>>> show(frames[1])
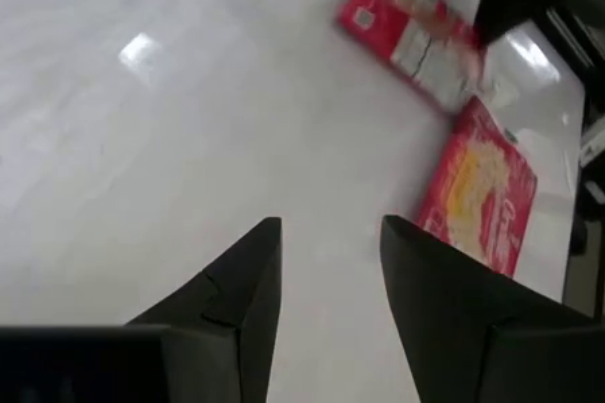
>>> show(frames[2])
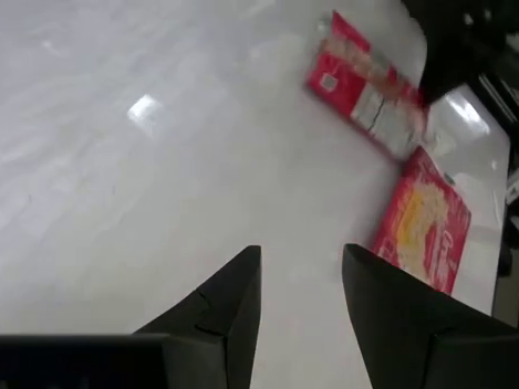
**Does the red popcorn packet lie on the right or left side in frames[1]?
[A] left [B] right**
[B] right

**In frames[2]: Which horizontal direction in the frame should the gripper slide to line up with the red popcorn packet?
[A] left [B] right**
[B] right

